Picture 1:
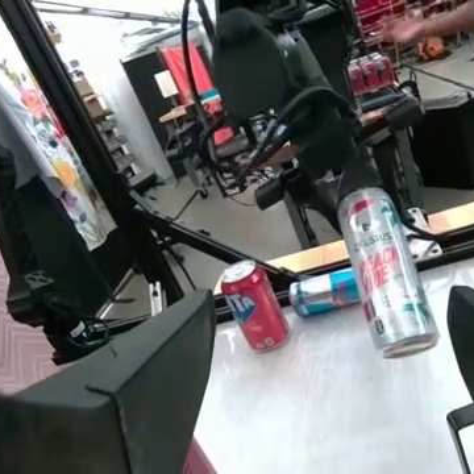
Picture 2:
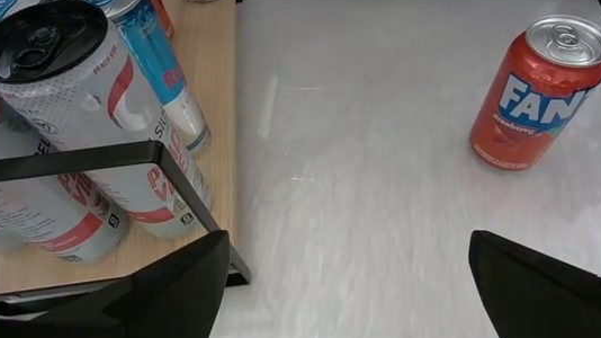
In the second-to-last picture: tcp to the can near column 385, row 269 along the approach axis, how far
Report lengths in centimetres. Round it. 25 centimeters ahead.
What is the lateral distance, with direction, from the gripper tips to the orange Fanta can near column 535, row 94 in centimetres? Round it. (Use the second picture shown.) Should be 15 centimeters to the right.
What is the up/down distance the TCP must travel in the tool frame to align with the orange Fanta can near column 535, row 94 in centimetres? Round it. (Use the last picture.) The orange Fanta can near column 535, row 94 is 3 centimeters up.
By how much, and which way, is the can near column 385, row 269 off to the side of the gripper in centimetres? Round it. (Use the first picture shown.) Should be 7 centimeters to the right.
